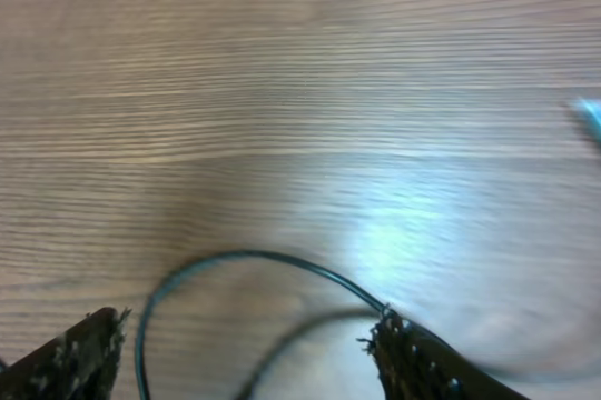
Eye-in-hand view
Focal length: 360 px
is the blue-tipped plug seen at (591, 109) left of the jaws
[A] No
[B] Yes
A
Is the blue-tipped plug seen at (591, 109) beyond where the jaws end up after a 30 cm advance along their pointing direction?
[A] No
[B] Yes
A
